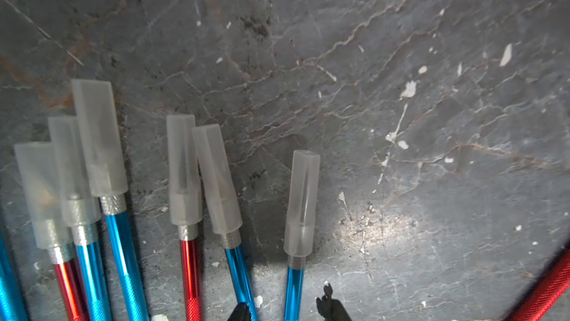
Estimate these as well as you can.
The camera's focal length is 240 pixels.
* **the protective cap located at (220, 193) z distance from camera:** 10 cm
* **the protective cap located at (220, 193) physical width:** 1 cm
